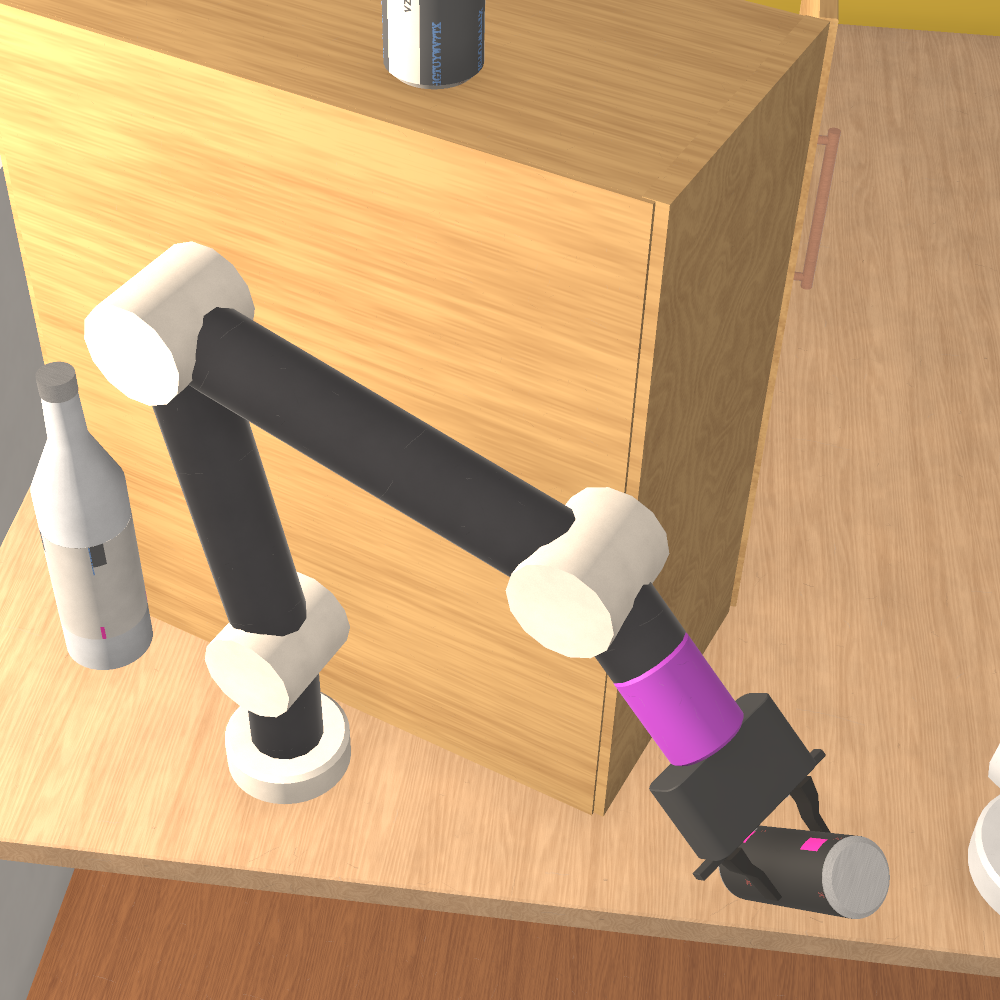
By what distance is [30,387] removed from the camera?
6.422 ft

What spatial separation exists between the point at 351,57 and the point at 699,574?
0.517 metres

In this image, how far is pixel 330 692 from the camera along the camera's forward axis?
1.416m

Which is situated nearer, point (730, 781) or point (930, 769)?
point (730, 781)

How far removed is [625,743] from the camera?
51.73 inches

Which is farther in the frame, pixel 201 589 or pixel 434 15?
pixel 201 589

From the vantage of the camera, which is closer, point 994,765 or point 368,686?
point 994,765

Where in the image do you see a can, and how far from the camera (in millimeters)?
[815,871], 1061 millimeters

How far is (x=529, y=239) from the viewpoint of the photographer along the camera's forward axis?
1.000 m

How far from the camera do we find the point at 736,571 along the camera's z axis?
4.844ft

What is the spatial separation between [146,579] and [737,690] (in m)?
0.531

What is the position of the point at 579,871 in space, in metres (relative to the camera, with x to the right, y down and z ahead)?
(0.063, 0.294, 1.295)

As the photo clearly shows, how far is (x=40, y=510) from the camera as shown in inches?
51.96

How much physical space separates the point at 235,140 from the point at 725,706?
1.612 feet

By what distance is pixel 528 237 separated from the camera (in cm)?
99.9

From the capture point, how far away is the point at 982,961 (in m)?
1.255

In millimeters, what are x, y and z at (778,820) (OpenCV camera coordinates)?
(227, 261, 1336)

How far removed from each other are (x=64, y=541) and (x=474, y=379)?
0.426 m
